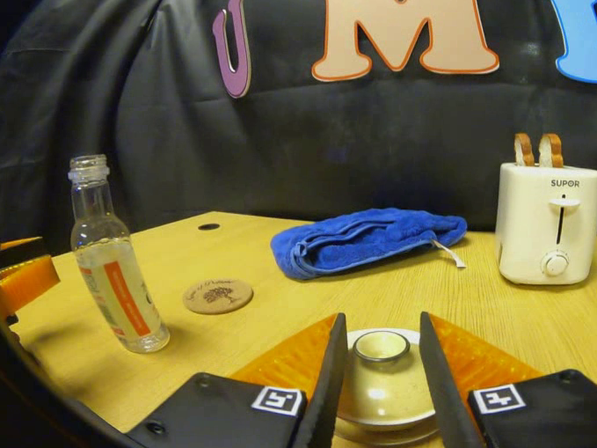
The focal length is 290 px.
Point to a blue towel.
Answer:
(365, 239)

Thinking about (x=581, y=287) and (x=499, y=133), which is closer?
(x=581, y=287)

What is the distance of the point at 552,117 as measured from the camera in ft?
1.07

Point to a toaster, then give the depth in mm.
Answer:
(550, 222), 230 mm

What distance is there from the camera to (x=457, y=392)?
0.217ft

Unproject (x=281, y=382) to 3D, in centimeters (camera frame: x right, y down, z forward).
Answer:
(-1.1, 6.5, 9.0)

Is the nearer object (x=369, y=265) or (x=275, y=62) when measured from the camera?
(x=369, y=265)

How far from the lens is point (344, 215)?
25.21 inches

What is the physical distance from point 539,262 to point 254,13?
82.3cm

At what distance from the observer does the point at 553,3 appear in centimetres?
21.3

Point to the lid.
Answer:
(382, 348)

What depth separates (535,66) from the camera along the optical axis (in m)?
0.31

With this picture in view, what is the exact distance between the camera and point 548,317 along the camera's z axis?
0.651 feet

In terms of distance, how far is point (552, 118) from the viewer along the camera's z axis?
1.077 ft

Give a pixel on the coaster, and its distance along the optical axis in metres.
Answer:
(219, 297), 0.345 metres

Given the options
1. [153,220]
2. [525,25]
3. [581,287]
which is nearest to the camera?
[581,287]

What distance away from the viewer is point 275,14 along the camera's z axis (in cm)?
51.3

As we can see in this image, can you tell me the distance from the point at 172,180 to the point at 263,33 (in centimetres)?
57.0

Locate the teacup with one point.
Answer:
(385, 391)

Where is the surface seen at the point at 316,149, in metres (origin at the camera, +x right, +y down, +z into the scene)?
(0.034, -0.185, 0.604)

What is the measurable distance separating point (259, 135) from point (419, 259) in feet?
1.57

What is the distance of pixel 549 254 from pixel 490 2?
22.10 inches
